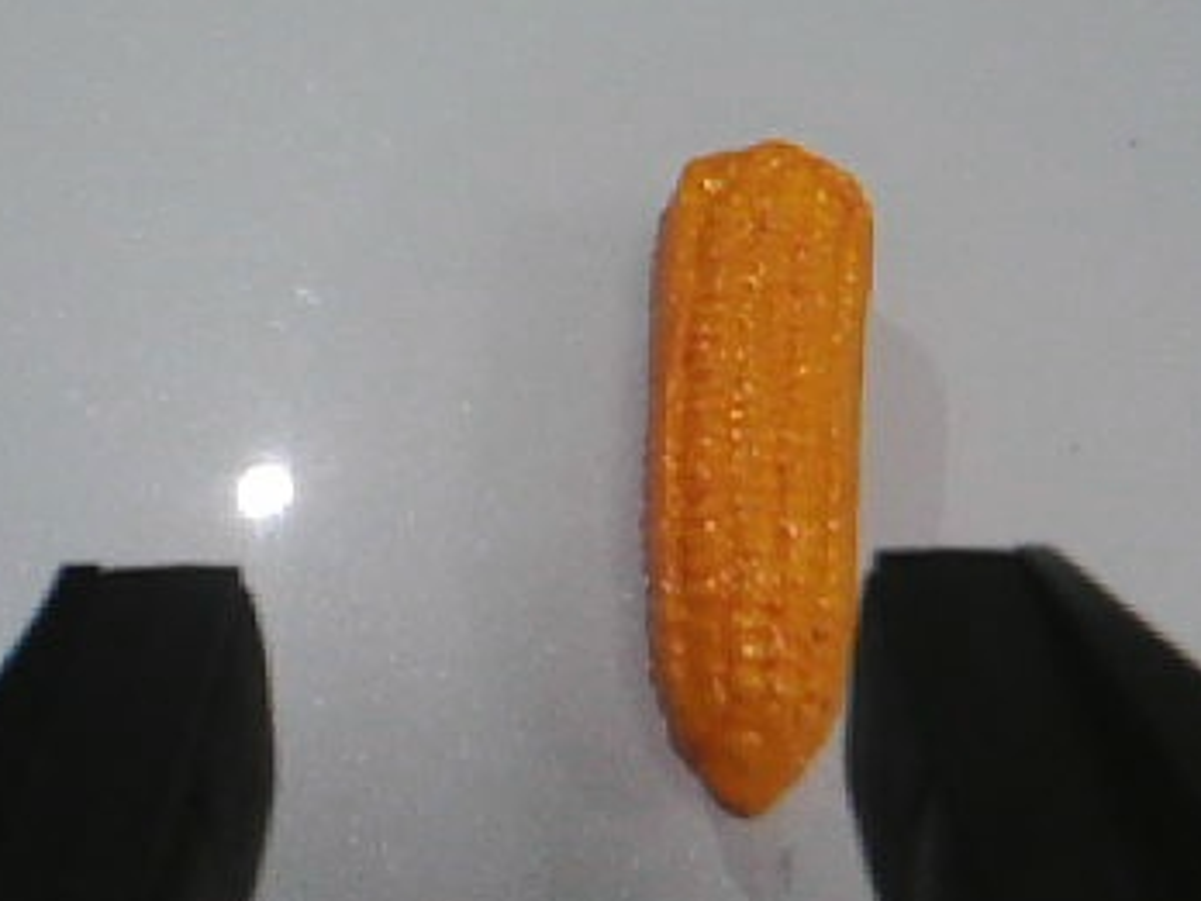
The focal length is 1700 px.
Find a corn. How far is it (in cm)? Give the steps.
Position in the image: (771, 226)
Edges: (738, 813), (769, 144)
Size in pixels = √((769 − 738)² + (813 − 144)²) = 670 px
Real size ≈ 13.6 cm
Distance = focal length × real size ÷ size in pixels = 1700 × 13.6 ÷ 670 = 34.5 cm
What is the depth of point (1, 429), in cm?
38.6
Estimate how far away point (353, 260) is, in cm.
40.6
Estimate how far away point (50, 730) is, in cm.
9.3
